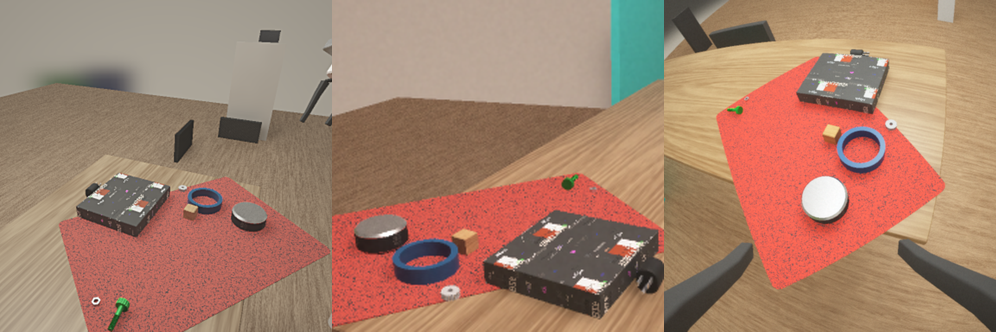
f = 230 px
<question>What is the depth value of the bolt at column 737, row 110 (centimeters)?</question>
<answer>57.7 cm.</answer>
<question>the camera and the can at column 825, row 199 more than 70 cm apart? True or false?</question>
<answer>False.</answer>
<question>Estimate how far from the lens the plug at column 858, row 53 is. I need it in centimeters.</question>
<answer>Estimated at 57.4 cm.</answer>
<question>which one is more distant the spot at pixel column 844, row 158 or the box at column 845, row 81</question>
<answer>The box at column 845, row 81 is the farther one.</answer>
